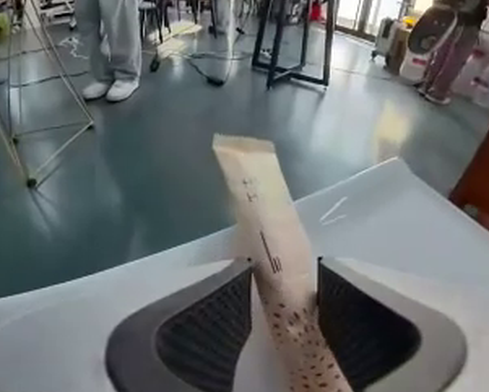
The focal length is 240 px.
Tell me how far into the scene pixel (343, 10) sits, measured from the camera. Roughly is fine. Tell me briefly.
Maybe 3.4 m.
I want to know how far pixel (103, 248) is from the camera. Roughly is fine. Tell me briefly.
0.7 m from the camera.
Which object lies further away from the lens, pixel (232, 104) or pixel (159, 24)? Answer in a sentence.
Pixel (159, 24) is deeper.
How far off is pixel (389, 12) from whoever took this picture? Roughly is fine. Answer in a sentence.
The depth is 2.7 m.
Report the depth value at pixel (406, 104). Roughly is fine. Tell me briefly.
Estimated at 1.5 m.
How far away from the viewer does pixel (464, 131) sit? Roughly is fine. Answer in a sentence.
That's 1.3 m.
